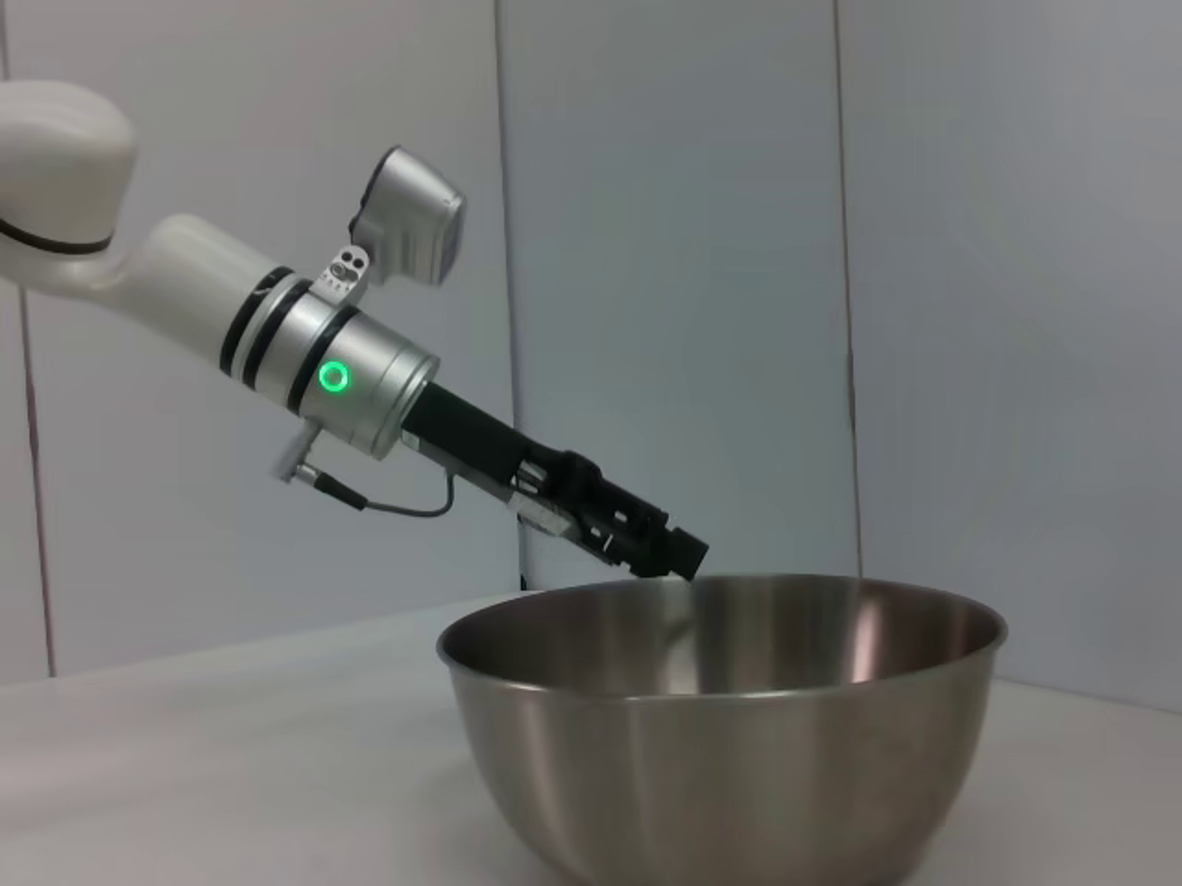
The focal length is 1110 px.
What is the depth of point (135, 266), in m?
0.540
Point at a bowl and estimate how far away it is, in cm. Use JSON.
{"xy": [748, 730], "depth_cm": 34.6}
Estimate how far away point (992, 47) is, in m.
0.658
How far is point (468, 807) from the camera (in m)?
0.518
